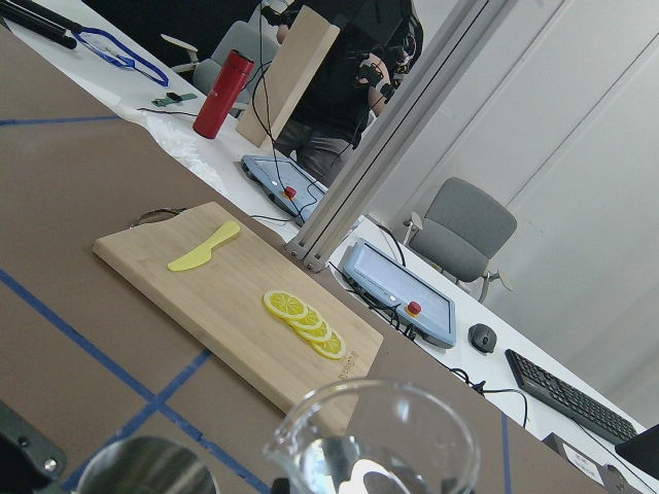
Input: Camera distance of point (201, 167)?
Output: It's about 101.1 cm away.
Input: what depth is point (40, 92) at
Output: I'd say 72.5 cm.
Input: Depth estimate for point (157, 76), please.
Output: Roughly 137.5 cm.
Input: Where along the depth axis is point (422, 198), counting from the camera?
Output: About 260.5 cm.
Input: Between point (422, 198) and point (450, 311), what's the distance?
Output: Around 151.7 cm.
Input: how far away is point (300, 28) from point (40, 92)
Output: ~74.1 cm
Input: What is the distance between the camera and point (450, 311)?
Output: It's about 116.3 cm away.
Input: From where this photo was taken, how far away is point (300, 28)?
Output: I'd say 127.2 cm.
